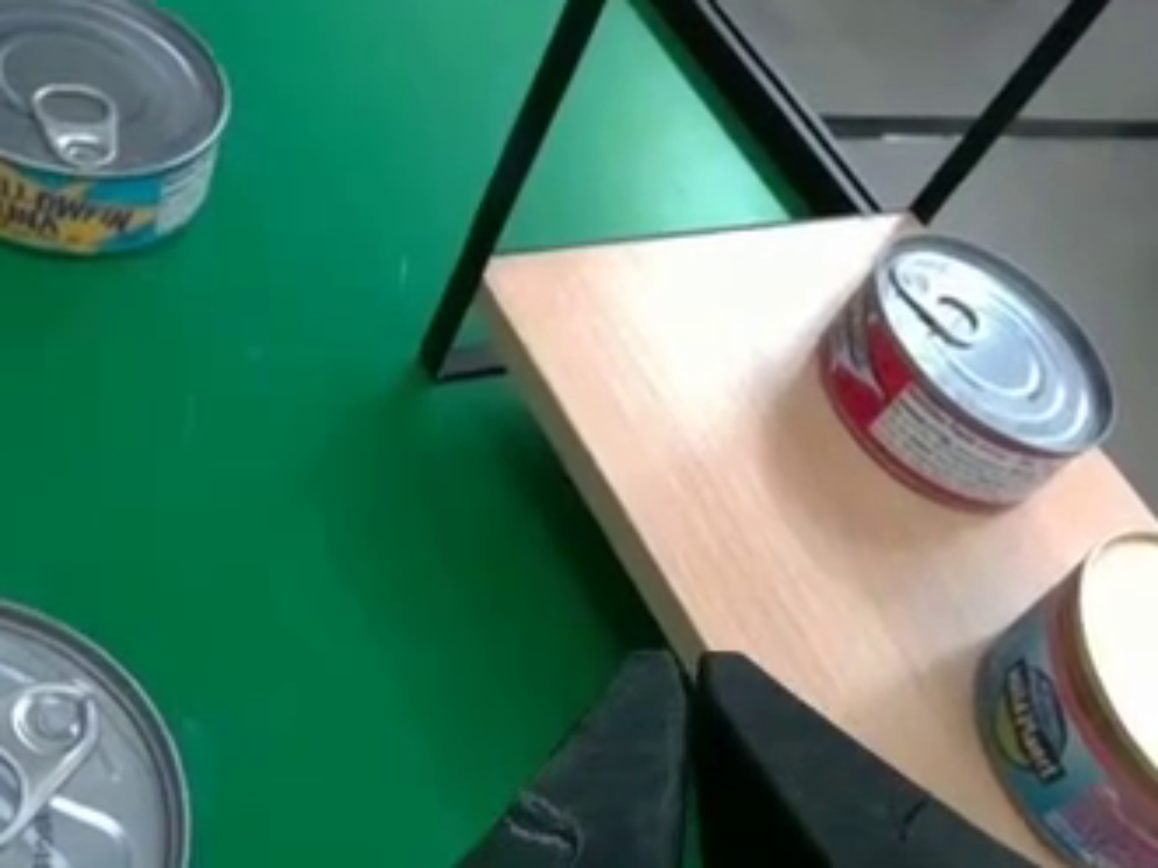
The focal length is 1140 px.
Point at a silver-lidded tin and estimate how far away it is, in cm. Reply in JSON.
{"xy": [967, 383], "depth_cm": 32.3}
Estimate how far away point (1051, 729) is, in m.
0.270
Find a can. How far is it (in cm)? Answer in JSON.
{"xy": [64, 82], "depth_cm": 31.0}
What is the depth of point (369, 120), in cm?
40.3
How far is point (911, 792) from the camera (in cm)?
7.6
